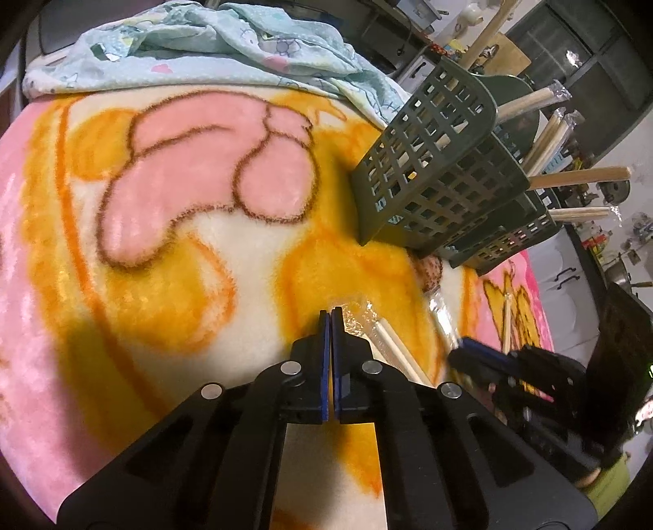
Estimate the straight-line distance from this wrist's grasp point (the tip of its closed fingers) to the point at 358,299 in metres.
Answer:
0.03

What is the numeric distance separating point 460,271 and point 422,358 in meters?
0.11

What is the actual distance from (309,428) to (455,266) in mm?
186

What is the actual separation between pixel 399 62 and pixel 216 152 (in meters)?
1.45

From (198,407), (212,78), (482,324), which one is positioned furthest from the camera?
(482,324)

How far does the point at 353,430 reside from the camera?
0.340 feet

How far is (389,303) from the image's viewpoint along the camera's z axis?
153 millimetres

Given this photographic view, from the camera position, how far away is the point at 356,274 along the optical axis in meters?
0.15

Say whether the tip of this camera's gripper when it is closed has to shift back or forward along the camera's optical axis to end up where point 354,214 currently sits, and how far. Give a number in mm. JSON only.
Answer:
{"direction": "forward", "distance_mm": 42}

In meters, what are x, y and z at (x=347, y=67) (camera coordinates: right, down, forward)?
(0.025, -0.235, 0.241)

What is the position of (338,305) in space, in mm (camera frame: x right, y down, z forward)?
(7, 24, 133)

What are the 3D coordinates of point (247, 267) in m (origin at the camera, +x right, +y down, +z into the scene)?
(-0.038, 0.004, 0.117)

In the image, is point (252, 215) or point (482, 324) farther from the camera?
point (482, 324)

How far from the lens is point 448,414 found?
55 millimetres

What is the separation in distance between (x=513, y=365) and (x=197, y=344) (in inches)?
7.47

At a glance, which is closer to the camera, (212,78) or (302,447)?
(302,447)

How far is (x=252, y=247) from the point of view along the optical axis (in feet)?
0.40

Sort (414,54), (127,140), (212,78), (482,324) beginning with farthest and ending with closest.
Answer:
1. (414,54)
2. (482,324)
3. (212,78)
4. (127,140)

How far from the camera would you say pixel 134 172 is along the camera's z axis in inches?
4.07

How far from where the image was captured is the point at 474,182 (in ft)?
0.40

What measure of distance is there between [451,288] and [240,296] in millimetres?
172

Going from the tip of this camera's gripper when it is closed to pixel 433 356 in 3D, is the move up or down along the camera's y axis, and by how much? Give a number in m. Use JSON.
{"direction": "down", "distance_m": 0.031}

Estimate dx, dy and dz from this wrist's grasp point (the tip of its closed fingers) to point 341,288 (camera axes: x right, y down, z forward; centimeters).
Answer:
(0.9, -1.9, 0.9)

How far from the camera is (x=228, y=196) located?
128mm

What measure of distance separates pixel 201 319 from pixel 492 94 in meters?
0.23

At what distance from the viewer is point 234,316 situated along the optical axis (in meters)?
0.10

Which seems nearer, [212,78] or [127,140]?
[127,140]
